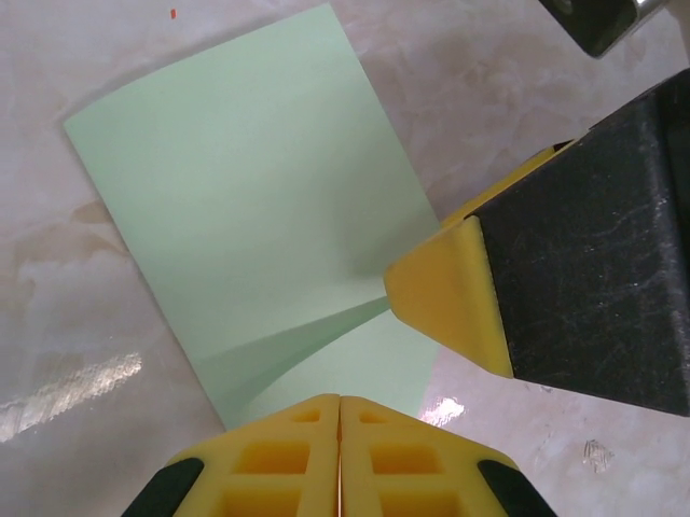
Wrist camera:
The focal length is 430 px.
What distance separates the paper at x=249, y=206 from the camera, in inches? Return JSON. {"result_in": 6.1}
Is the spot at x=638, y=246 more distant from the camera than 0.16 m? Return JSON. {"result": false}
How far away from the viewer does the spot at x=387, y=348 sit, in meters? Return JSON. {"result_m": 0.164}
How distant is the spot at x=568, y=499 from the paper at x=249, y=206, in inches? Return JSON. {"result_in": 7.2}
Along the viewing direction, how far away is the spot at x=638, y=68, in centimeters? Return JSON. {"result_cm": 24.1}
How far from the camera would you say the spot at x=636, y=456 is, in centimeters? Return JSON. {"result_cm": 19.8}
